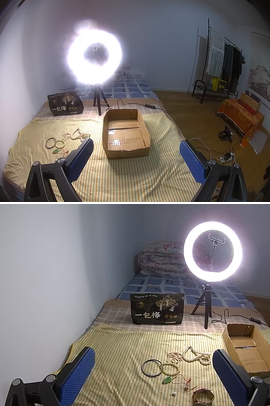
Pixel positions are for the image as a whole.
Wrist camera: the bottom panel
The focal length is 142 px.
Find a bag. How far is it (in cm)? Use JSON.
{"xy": [157, 308], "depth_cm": 63.4}
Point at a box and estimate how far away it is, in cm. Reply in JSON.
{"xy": [252, 351], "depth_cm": 47.1}
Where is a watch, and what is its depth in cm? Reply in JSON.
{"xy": [203, 398], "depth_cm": 33.7}
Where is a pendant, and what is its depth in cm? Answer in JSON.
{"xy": [167, 380], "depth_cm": 40.1}
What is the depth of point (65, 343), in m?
0.458
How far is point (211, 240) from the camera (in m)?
0.492
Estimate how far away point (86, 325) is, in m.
0.617
